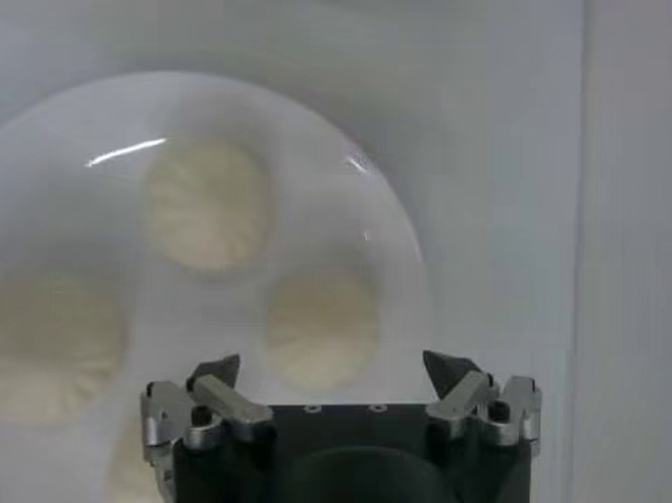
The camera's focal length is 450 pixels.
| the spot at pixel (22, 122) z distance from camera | 229 mm. |
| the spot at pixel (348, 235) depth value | 318 mm. |
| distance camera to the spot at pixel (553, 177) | 411 mm. |
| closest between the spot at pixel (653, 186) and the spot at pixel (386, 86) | The spot at pixel (386, 86). |
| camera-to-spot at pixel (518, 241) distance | 393 mm. |
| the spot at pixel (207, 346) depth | 284 mm. |
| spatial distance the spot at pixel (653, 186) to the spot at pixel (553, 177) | 125 mm. |
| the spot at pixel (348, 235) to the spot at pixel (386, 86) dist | 121 mm. |
